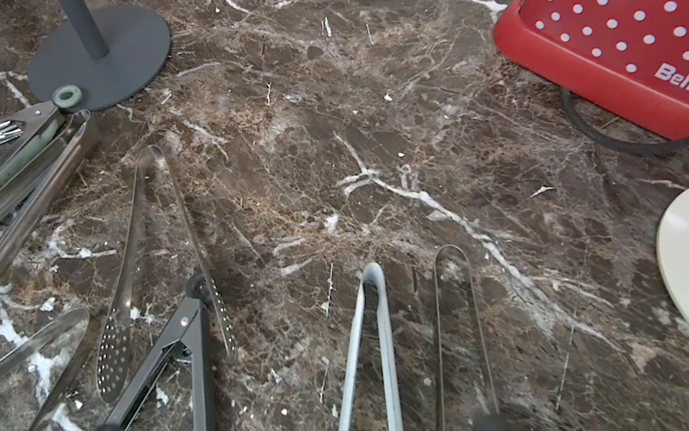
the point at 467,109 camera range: 37.2 centimetres
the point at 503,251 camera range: 31.4 centimetres
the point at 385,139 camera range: 36.0 centimetres
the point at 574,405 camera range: 27.0 centimetres
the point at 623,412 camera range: 26.9 centimetres
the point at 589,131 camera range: 35.3 centimetres
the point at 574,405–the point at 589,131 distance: 18.6 centimetres
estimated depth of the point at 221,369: 27.7 centimetres
